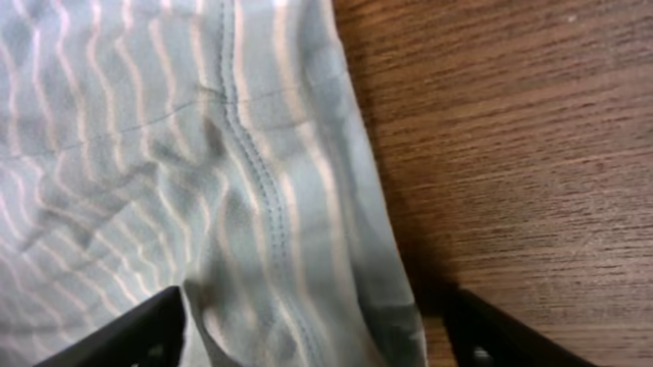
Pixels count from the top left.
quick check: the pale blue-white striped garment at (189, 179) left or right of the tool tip left
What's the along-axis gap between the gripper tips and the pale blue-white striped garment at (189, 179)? 1.1 cm
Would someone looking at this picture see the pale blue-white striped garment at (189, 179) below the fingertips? no
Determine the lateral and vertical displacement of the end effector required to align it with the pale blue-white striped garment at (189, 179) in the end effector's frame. left 3.7 cm, then up 3.4 cm
